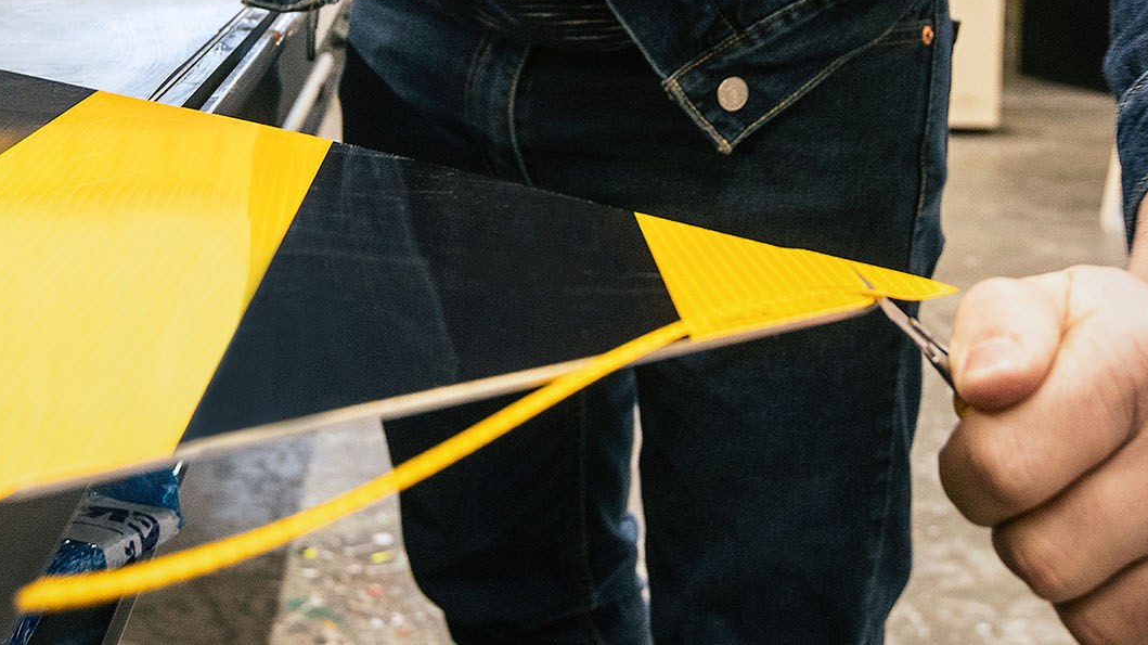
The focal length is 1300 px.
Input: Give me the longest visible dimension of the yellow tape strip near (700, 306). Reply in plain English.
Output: From one end to the other, the yellow tape strip near (700, 306) is roughly 0.340 m.
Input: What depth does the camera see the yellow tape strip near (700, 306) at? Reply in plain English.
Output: The distance between the lens and the yellow tape strip near (700, 306) is 0.451 m.
